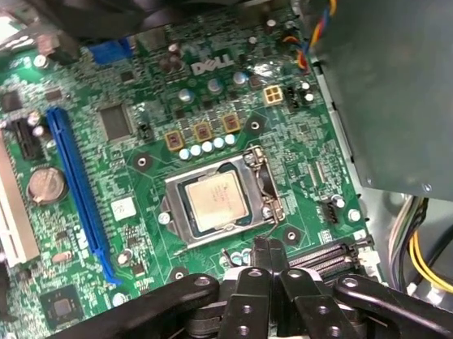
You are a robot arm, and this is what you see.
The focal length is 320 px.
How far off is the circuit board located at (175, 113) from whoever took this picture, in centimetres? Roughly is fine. 21 centimetres
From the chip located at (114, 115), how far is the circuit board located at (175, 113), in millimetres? 38 millimetres
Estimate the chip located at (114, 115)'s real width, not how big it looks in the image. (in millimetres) 16 millimetres
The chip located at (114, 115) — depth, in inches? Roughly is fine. 8 inches
